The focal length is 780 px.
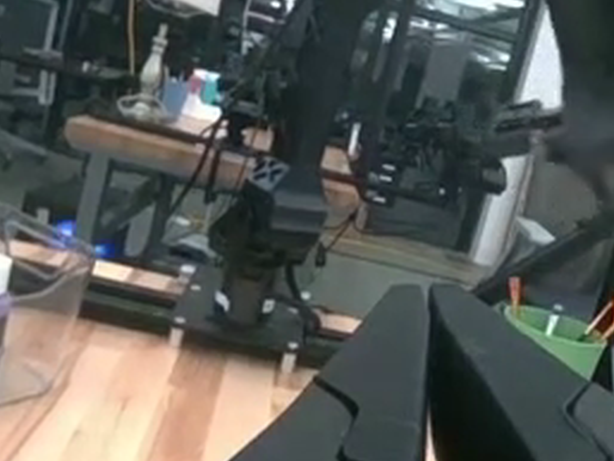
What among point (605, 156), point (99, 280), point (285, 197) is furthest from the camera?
point (99, 280)

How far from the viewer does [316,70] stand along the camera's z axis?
26.82 inches

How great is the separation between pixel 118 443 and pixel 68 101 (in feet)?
12.169

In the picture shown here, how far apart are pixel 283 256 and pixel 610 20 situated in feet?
1.216

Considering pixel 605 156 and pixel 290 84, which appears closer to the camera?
pixel 605 156

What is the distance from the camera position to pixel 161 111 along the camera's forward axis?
2.240m

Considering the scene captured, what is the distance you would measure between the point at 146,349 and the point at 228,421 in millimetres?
134

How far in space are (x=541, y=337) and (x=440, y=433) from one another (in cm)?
57.4

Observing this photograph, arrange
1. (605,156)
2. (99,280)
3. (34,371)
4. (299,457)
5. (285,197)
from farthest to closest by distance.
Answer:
(99,280) → (285,197) → (34,371) → (605,156) → (299,457)

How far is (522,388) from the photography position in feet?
0.239

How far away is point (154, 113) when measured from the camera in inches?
86.99

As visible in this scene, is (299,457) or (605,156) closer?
(299,457)

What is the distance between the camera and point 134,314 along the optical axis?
0.754 metres

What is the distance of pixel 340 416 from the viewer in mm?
68

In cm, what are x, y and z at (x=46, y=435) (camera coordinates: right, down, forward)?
(-17.0, 13.5, 53.3)

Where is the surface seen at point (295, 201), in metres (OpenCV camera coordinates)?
(-0.009, -0.026, 0.699)

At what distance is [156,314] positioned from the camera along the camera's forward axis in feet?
2.486

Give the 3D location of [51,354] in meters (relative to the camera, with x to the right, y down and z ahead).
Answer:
(-0.181, 0.088, 0.573)

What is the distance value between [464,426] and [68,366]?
603mm

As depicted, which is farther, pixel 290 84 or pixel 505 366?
pixel 290 84

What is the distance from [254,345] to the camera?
741 mm

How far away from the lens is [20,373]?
21.77 inches

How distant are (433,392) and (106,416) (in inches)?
20.80
